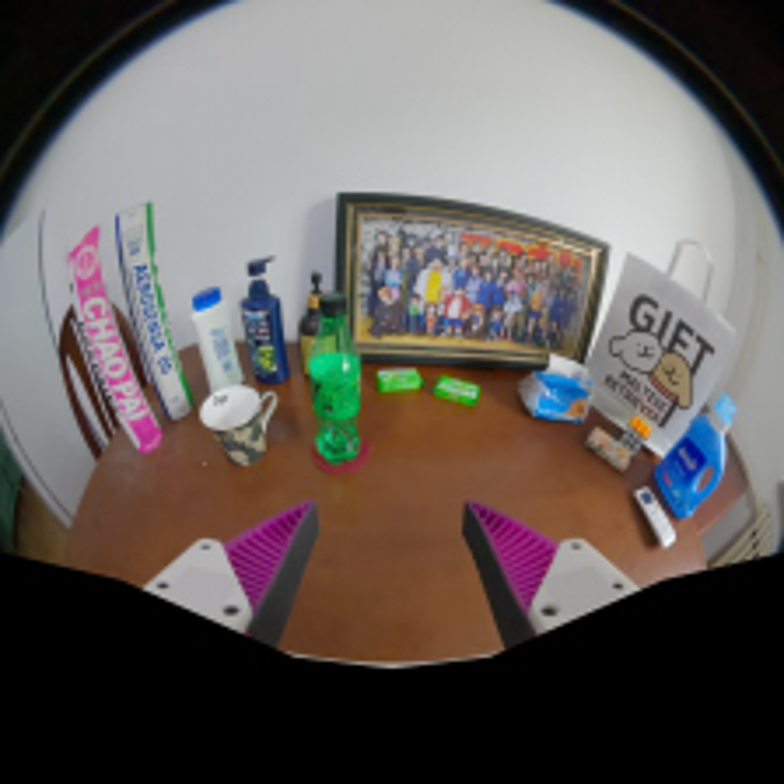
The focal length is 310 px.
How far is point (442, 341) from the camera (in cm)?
65.2
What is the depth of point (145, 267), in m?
0.308
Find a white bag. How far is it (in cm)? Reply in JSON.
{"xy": [645, 320], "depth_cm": 44.1}
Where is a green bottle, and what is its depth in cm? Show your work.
Position in the image: (334, 362)
Edge pixels: (313, 379), (358, 379)
Size in the image = 358 - 313 = 45 px
Real size ~ 5.2 cm
Depth = focal length * real size / size in the image = 310 * 5.2 / 45 = 35.8 cm
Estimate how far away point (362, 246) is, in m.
0.544
